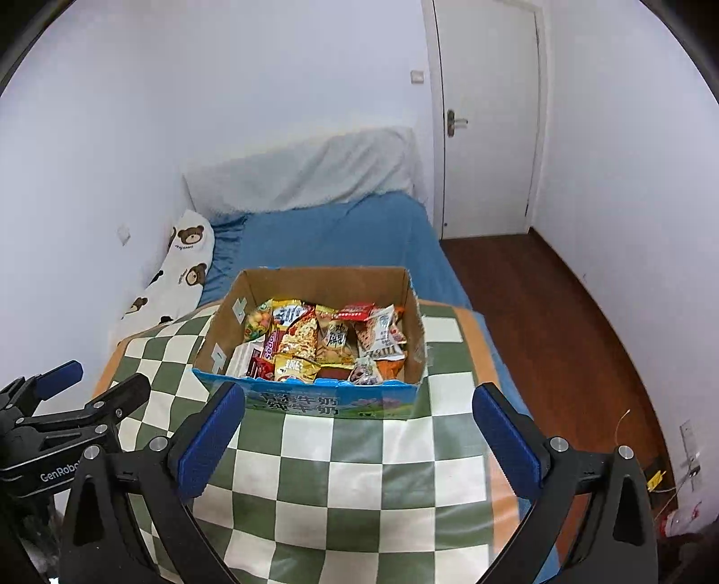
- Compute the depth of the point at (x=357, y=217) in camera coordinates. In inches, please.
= 61.0
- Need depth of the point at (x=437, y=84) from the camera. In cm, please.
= 128.4
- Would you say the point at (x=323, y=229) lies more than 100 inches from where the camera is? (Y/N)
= N
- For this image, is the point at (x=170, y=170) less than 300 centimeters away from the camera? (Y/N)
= Y
